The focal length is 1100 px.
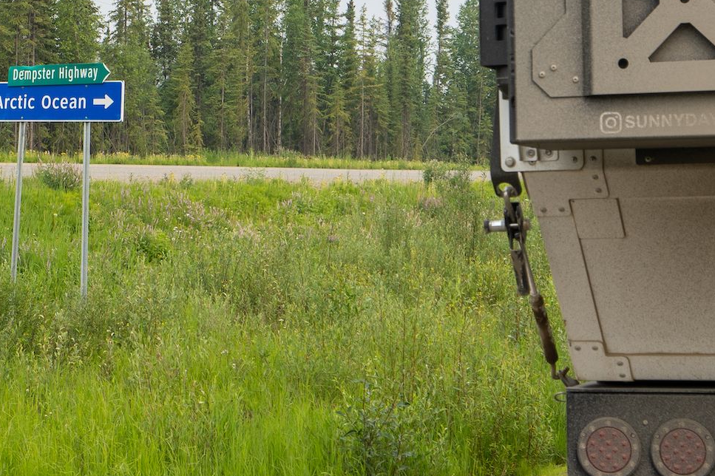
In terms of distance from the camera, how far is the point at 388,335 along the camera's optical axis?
8.73 meters

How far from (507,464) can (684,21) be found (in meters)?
5.69

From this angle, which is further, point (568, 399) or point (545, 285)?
point (545, 285)

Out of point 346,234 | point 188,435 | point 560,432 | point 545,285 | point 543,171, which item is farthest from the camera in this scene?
point 346,234

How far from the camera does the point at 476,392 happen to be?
26.3ft

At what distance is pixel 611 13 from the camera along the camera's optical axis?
2434 mm

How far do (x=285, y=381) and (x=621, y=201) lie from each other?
5822 millimetres

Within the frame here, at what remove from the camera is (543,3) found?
8.31 feet

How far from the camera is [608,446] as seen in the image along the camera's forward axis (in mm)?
2895

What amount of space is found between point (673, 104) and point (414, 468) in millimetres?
4923

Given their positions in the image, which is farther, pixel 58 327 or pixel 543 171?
pixel 58 327

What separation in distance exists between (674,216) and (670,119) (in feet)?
1.51

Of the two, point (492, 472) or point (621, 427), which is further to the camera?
point (492, 472)

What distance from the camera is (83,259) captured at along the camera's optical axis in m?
10.4

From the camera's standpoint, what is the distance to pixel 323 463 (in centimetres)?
693

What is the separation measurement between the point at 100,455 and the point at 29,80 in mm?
5658

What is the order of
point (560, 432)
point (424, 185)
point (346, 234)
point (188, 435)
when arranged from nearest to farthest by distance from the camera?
point (188, 435) < point (560, 432) < point (346, 234) < point (424, 185)

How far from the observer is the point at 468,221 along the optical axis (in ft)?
53.2

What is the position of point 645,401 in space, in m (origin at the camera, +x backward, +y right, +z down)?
(-2.89, 0.74, 0.42)

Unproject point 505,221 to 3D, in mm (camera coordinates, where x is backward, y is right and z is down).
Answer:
(-3176, 420, -48)

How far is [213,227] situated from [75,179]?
2.56 m

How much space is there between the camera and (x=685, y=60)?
7.83ft

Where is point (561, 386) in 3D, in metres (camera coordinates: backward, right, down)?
(-9.11, 1.66, 1.21)
